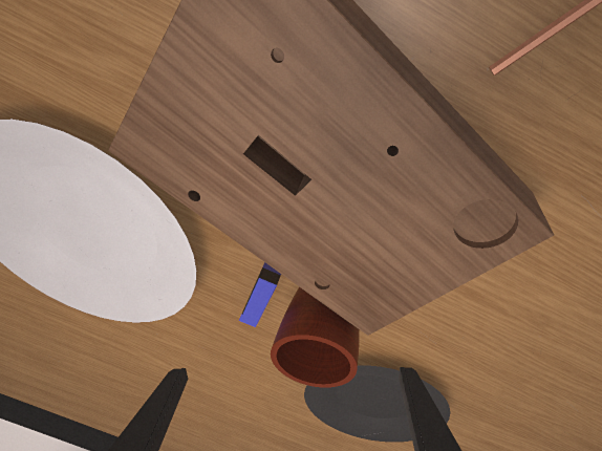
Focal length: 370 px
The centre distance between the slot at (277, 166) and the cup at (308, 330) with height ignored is 15.8 cm.
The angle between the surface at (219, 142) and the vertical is 90°.
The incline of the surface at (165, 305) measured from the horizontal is 28°.
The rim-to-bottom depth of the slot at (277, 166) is 2.5 cm.
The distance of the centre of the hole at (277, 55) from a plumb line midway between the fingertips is 6.9 cm.
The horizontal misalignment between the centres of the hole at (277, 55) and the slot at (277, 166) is 5.8 cm.
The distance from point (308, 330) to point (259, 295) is 6.6 cm.
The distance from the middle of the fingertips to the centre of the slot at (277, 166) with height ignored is 3.7 cm.
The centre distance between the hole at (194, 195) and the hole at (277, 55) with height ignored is 10.2 cm.
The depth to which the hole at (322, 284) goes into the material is 0.3 cm.
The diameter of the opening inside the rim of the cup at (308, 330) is 5.8 cm.
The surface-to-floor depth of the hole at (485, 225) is 0.6 cm.
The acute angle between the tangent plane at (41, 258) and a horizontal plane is 26°.
